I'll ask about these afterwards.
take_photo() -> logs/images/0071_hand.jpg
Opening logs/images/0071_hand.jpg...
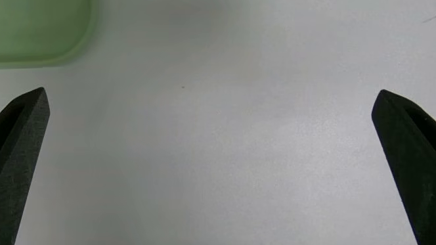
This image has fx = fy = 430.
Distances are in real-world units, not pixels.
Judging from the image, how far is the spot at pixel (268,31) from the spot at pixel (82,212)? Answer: Looks like 16.8cm.
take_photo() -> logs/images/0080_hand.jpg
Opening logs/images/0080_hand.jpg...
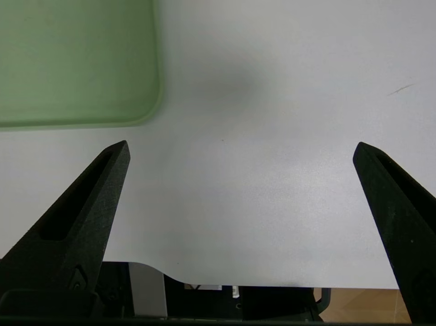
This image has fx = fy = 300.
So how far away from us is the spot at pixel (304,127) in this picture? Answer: 25.6cm, roughly.
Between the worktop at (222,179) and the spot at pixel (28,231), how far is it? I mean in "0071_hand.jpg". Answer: It comes to 13.9cm.
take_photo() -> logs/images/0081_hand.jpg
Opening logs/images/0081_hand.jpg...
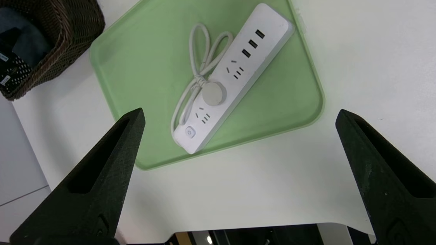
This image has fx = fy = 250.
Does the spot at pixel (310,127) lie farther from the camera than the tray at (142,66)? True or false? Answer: false
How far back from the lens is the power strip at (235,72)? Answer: Approximately 33.0cm.
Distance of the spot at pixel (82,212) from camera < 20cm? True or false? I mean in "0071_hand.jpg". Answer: false
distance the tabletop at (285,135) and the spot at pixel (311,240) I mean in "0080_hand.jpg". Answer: Just about 10.2cm.
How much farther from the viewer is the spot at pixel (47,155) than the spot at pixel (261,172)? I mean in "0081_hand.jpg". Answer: 32.3cm farther.
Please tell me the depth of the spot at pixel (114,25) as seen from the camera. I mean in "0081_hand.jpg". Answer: Roughly 44.7cm.
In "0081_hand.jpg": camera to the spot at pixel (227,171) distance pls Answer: Roughly 41.0cm from the viewpoint.
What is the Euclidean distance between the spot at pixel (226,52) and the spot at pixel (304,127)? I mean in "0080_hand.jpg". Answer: I'd say 9.3cm.
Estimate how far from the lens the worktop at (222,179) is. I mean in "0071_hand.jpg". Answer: 27.4cm from the camera.
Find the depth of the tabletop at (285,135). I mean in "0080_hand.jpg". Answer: About 25.9cm.
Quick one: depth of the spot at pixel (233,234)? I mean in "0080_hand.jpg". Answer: Around 28.2cm.
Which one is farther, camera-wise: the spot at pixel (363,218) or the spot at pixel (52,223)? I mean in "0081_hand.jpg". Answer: My answer is the spot at pixel (363,218).
